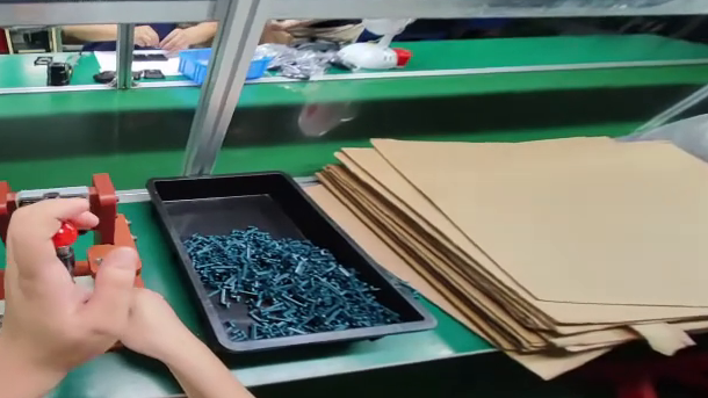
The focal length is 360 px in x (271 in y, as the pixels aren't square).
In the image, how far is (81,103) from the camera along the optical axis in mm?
942

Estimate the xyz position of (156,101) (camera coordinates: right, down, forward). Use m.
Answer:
(-0.533, -0.435, 1.109)

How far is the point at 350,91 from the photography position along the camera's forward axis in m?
1.774

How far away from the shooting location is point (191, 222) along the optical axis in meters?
0.693

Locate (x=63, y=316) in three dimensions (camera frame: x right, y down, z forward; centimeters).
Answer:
(-12.6, 7.8, 14.3)

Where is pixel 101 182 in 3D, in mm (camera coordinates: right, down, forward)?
(-190, -28, 278)

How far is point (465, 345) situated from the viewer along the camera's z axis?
595 millimetres

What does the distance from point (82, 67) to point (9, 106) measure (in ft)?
1.361

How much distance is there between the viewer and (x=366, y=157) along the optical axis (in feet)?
2.704

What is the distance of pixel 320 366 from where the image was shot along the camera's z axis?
47.3 cm

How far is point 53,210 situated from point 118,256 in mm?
53

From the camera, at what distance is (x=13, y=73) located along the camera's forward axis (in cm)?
256.1

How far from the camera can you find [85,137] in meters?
0.924

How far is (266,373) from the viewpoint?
0.430 m
